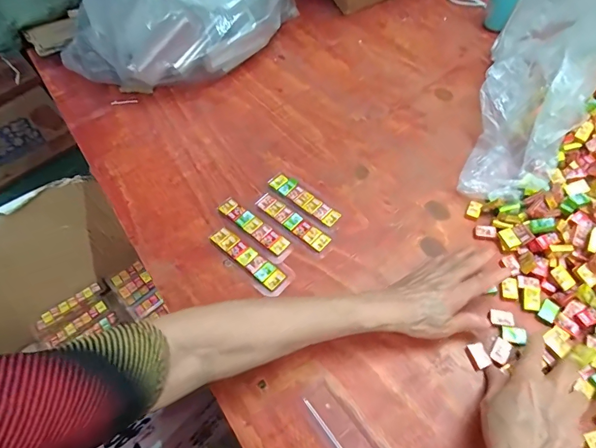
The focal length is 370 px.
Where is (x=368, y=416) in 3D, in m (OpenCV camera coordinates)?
(0.073, 0.196, 0.373)

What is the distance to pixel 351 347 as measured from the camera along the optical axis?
0.412 meters

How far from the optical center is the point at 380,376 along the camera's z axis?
393 millimetres

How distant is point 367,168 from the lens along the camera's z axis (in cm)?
55.7

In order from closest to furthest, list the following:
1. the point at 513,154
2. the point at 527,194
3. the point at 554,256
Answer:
1. the point at 554,256
2. the point at 527,194
3. the point at 513,154

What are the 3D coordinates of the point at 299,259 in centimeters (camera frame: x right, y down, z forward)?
(0.3, 4.6, 47.8)

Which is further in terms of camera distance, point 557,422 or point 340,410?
point 340,410

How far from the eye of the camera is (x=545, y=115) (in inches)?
19.06

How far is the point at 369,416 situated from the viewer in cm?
37.3

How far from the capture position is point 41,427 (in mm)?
212

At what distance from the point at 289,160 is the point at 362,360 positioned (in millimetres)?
318

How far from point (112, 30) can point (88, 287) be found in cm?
52.7

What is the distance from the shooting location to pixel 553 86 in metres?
0.474

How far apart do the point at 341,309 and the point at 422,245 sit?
0.172 m

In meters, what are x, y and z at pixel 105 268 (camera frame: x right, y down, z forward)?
(-0.424, 0.098, 0.844)

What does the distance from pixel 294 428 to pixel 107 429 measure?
18.0 cm

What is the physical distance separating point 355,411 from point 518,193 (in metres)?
0.350

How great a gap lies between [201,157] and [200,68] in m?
0.196

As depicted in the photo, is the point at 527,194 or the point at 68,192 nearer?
the point at 527,194

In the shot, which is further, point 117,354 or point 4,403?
point 117,354

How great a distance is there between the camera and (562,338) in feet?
1.252

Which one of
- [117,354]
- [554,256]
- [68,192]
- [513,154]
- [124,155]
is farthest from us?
[68,192]

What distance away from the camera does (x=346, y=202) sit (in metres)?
0.527
